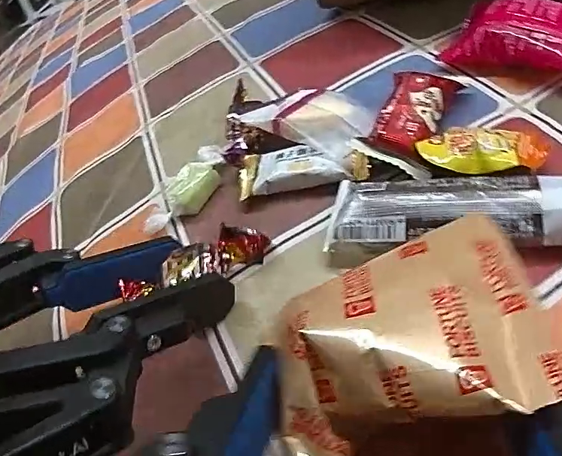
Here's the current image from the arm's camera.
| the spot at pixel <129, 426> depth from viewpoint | 10 cm |
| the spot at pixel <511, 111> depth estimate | 17 cm |
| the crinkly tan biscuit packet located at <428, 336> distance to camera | 8 cm |
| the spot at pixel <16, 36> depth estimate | 182 cm |
